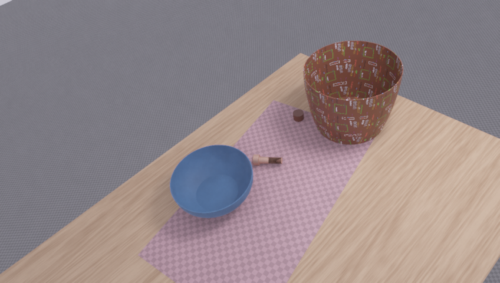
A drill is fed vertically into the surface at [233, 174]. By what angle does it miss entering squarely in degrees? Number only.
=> 30
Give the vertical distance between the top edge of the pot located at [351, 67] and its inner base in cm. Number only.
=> 15.0
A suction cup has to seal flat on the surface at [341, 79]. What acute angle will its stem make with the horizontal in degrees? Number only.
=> 10
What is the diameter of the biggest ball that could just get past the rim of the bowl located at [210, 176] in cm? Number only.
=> 17.0
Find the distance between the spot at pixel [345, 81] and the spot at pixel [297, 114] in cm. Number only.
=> 14.5
